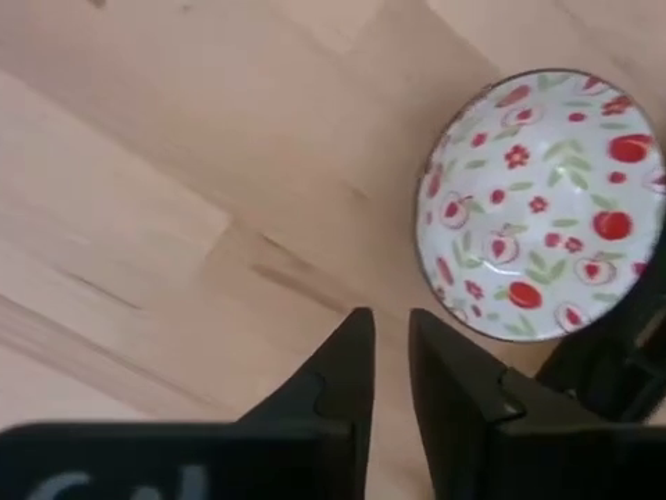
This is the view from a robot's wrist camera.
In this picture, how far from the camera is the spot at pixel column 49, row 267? I'd estimate 23.0 cm.
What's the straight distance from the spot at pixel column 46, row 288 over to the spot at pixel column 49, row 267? Close to 1.1 cm.
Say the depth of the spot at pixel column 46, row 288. The depth is 23.2 cm.
